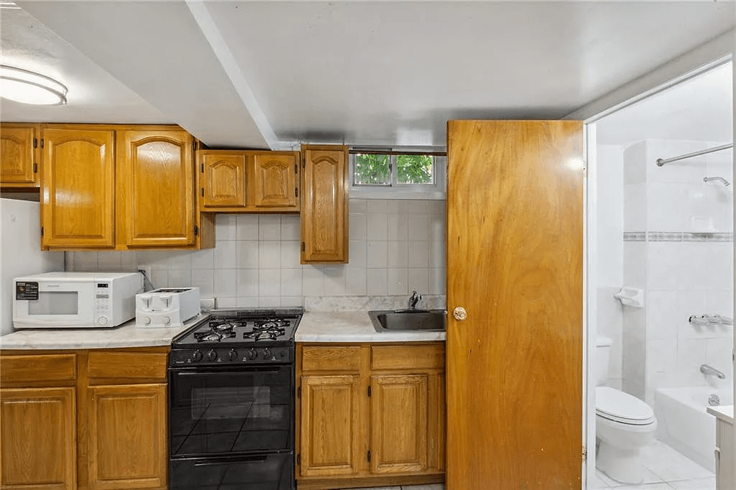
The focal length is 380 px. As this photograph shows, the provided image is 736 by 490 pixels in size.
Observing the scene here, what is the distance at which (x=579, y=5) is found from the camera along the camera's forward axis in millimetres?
1237

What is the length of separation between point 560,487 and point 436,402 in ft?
2.68

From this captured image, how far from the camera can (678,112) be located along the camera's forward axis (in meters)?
2.28

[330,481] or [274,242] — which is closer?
[330,481]

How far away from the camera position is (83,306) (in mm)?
2281

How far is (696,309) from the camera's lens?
2955 mm

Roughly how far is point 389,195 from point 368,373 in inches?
52.8

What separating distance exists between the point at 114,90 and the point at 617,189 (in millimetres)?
3536

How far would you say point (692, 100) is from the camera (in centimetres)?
209

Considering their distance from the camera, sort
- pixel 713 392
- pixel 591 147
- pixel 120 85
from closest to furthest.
1. pixel 120 85
2. pixel 591 147
3. pixel 713 392

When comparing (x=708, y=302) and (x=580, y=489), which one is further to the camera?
(x=708, y=302)

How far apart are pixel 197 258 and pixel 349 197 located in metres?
1.24

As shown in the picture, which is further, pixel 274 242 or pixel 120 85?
pixel 274 242

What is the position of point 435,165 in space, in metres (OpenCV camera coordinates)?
(0.56, -0.65, 3.09)

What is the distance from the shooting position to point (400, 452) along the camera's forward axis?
2287 millimetres

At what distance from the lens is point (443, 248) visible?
2994 mm

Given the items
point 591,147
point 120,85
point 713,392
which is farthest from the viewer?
point 713,392

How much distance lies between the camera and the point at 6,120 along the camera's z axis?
7.77 ft

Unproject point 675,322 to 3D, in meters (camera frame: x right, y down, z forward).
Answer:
(2.39, 0.61, 2.93)

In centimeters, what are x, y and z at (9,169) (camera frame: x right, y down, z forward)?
(-227, -48, 239)

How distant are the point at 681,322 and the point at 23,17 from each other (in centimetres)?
421

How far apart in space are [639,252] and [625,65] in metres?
1.84

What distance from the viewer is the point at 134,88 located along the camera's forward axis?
1639mm
